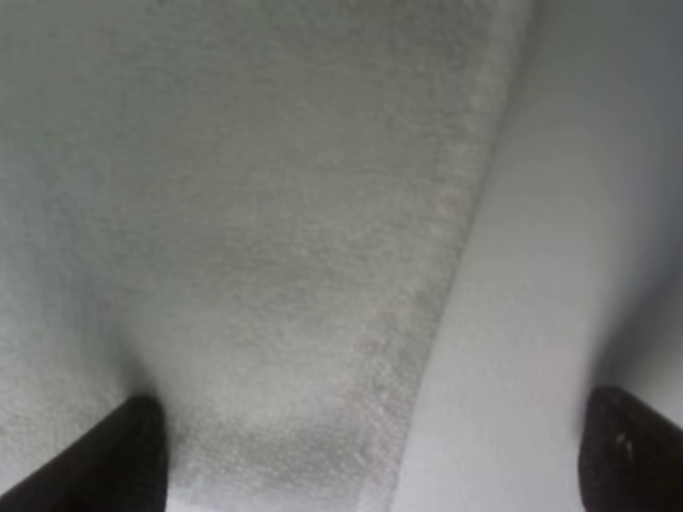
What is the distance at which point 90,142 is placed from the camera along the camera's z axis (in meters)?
0.10

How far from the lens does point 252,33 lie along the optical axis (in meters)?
0.09

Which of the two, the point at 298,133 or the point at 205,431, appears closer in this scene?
the point at 298,133

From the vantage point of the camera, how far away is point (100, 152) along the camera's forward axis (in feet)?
0.34

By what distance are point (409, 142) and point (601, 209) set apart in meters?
0.03

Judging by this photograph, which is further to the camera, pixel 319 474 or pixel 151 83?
pixel 319 474

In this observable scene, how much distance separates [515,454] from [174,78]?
9.0 cm

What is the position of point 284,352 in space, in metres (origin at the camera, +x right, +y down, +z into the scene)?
(-0.010, 0.018, 0.117)

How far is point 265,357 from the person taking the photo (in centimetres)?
11.8

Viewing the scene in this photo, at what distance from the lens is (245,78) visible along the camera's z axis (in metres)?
0.10

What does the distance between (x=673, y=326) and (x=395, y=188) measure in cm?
5.3

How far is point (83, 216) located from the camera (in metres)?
0.11

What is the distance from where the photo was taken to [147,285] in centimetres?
11.3

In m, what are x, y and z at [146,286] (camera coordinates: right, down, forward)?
(-0.034, 0.006, 0.113)

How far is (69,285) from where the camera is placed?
11.5cm

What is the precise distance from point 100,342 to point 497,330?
7.1 cm

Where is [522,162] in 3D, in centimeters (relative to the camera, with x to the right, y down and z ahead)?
(2.8, -1.4, 10.0)

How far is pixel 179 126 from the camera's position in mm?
101

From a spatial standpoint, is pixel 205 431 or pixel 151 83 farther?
pixel 205 431

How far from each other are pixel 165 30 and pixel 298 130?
2.4cm
